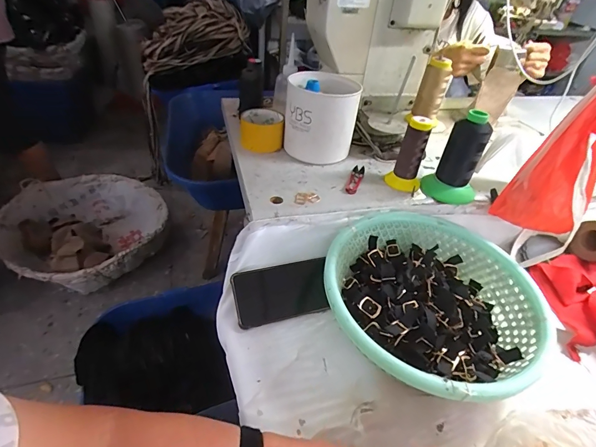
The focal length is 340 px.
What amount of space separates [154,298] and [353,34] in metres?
1.133

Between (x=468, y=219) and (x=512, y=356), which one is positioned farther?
(x=468, y=219)

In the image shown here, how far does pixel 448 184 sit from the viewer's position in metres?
0.581

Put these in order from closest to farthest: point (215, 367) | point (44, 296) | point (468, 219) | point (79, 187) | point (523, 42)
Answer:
point (468, 219), point (523, 42), point (215, 367), point (44, 296), point (79, 187)

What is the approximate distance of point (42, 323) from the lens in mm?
1378

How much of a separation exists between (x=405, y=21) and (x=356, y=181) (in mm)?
285

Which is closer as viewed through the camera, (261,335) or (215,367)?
(261,335)

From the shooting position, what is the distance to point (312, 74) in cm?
67.6

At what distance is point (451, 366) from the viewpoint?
0.373 meters

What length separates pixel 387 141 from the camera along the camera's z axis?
734mm

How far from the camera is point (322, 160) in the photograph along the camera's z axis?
2.177 ft

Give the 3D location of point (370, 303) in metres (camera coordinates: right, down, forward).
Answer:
(0.091, 0.100, 0.427)

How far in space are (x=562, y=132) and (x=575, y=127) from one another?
0.014 metres

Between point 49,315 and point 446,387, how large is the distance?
1590mm

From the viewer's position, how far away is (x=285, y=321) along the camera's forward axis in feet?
1.585

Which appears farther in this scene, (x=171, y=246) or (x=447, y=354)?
(x=171, y=246)

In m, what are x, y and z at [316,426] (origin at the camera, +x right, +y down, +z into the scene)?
(0.021, 0.227, 0.383)

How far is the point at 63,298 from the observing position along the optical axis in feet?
4.737

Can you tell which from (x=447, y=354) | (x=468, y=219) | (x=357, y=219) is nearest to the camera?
(x=447, y=354)

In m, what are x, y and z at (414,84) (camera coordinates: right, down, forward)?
(0.238, -0.283, 0.700)

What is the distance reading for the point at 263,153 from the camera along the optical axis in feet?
2.295

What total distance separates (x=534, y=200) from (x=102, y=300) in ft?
5.319

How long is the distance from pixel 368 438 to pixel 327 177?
0.399 meters
